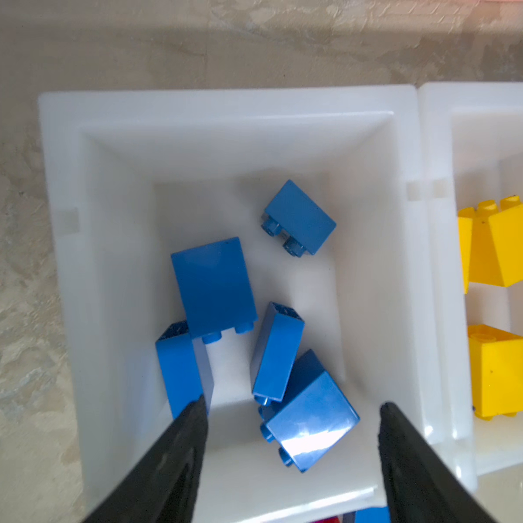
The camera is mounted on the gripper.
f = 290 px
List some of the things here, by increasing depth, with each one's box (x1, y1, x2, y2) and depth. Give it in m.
- blue toy brick: [156, 321, 214, 418]; 0.135 m
- blue toy brick: [171, 238, 258, 343]; 0.136 m
- blue toy brick: [250, 302, 305, 405]; 0.142 m
- blue toy brick: [262, 180, 336, 257]; 0.143 m
- blue toy brick: [259, 350, 360, 472]; 0.145 m
- white plastic bin: [40, 86, 476, 523]; 0.155 m
- yellow toy brick: [458, 208, 475, 293]; 0.156 m

